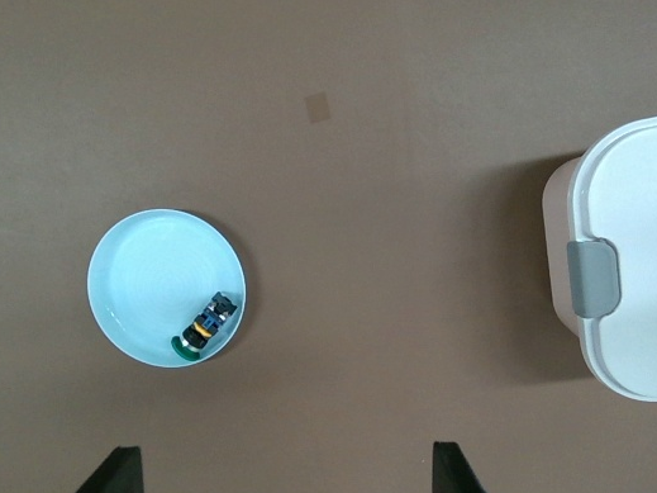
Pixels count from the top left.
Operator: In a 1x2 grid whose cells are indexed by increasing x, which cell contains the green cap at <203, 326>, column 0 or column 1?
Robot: Column 0
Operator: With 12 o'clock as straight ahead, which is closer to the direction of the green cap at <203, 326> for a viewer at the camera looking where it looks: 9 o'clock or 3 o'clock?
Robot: 9 o'clock
